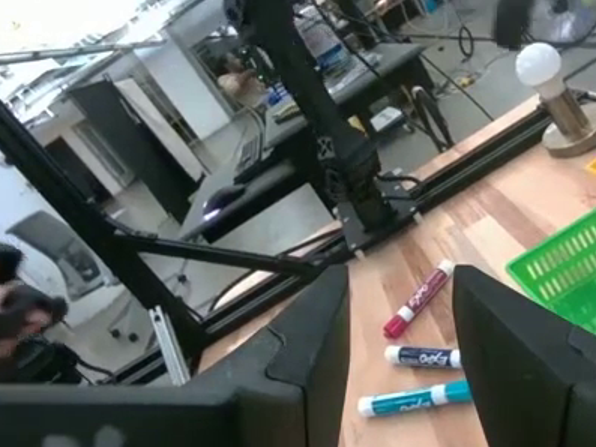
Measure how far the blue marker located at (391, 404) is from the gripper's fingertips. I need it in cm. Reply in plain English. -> That's about 39.4cm.
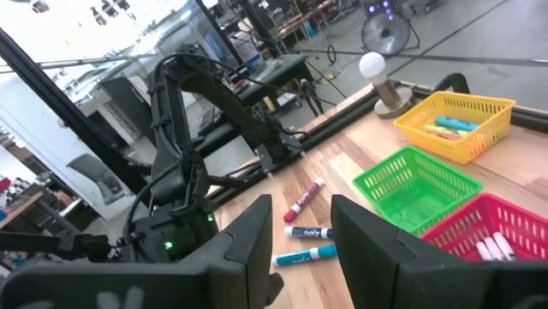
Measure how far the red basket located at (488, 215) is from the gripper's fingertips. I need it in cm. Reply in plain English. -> That's about 30.8cm.
